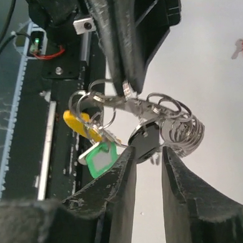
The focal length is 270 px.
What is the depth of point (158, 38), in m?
0.178
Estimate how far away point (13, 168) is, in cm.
44.7
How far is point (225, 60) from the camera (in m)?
0.532
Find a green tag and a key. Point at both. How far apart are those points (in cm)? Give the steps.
Green tag: at (100, 161), depth: about 17.6 cm
Key: at (143, 139), depth: about 16.2 cm
Difference in the image plane: about 3.2 cm
Depth difference = 17.6 - 16.2 = 1.4 cm
Total distance = sqrt(difference in the image plane^2 + depth difference^2) = sqrt(3.2^2 + 1.4^2) = 3.5 cm
